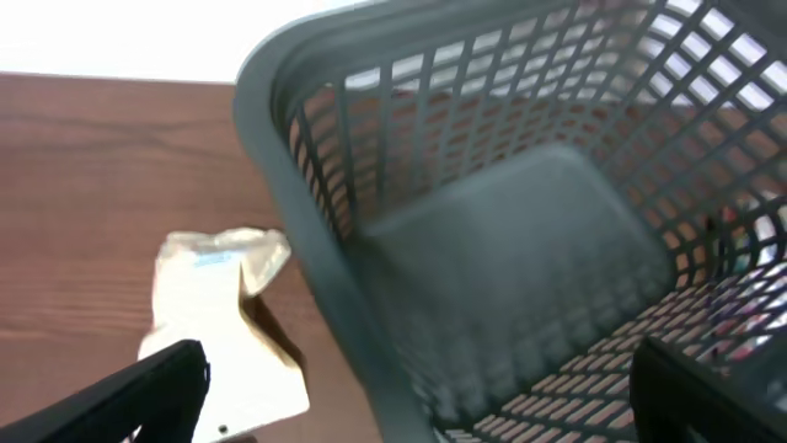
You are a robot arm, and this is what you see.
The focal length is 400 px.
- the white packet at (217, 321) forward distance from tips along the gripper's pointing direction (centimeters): 22.4
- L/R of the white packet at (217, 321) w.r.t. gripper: left
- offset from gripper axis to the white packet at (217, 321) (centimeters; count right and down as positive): (-16.9, 17.7)
